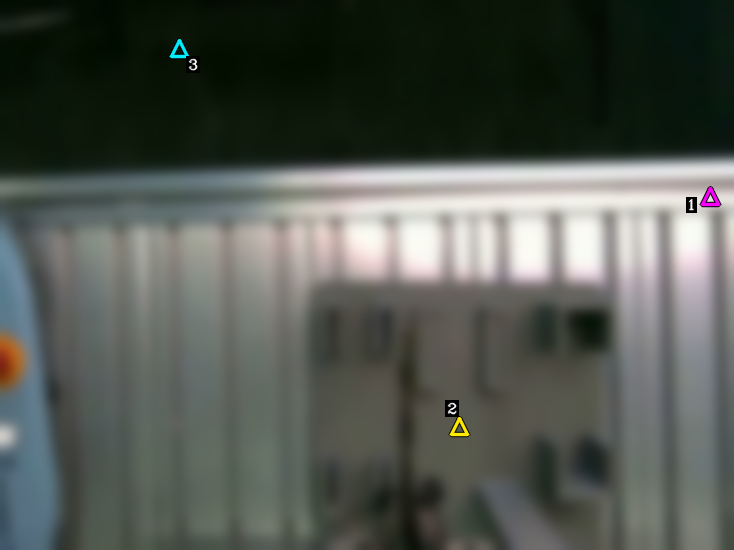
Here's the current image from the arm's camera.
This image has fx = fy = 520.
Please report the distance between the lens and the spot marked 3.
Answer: The camera is 1189 mm from the spot marked 3.
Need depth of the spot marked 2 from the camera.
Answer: About 365 mm.
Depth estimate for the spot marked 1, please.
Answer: 376 mm from the camera.
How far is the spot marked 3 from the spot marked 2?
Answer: Looks like 1140 mm.
